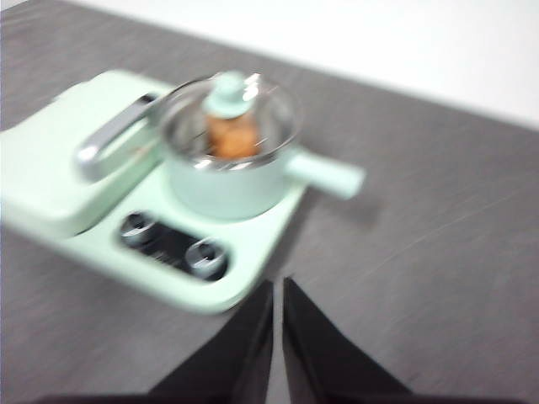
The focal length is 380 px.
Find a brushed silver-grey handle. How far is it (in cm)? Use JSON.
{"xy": [87, 156], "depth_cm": 39.7}
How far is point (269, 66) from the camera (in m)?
0.775
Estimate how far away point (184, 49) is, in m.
0.796
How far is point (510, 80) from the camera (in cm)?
67.5
